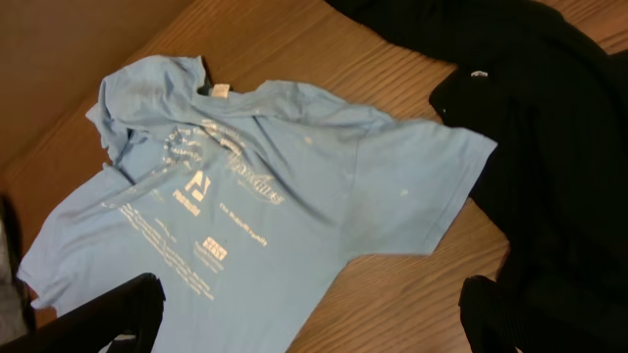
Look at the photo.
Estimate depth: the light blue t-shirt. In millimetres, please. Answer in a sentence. It's roughly 472 mm from the lens.
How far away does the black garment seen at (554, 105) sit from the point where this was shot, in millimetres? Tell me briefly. 324 mm or so.
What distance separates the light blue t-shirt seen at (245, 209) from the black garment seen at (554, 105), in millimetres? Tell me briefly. Best guess: 397 mm.
